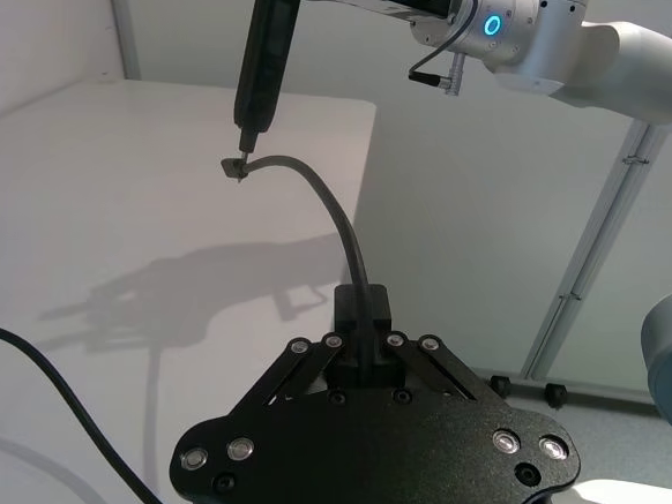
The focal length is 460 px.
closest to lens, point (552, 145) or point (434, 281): Point (552, 145).
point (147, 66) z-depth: 0.921 m.
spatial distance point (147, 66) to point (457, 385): 0.983 m.
